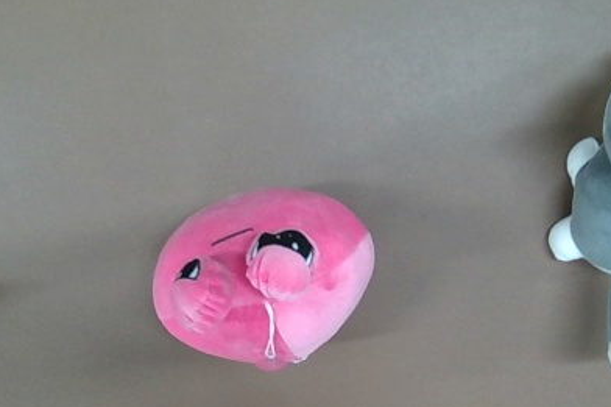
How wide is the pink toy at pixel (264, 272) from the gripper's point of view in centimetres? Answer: 16.1 cm
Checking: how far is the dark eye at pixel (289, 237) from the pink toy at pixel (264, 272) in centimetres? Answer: 3.2 cm
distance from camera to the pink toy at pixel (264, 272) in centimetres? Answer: 39.7 cm
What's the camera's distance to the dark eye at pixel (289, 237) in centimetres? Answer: 41.1 cm
